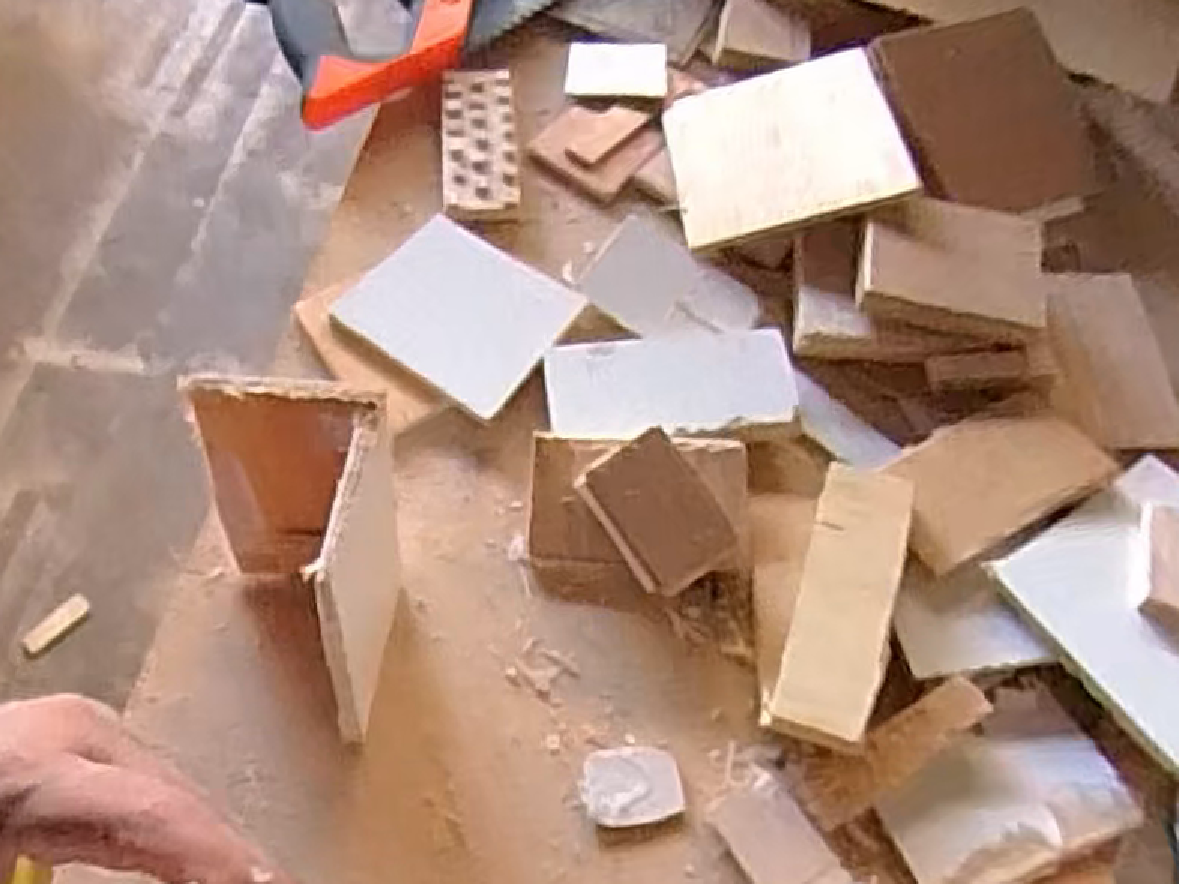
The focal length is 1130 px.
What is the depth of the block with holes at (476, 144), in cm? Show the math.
Edges: (478, 69), (482, 221)
Physical size ≈ 7.6 cm
Apparent size = sqrt((482 - 478)^2 + (221 - 69)^2) = 152 px
Distance = focal length * physical size / apparent size = 1130 * 7.6 / 152 = 56.5 cm
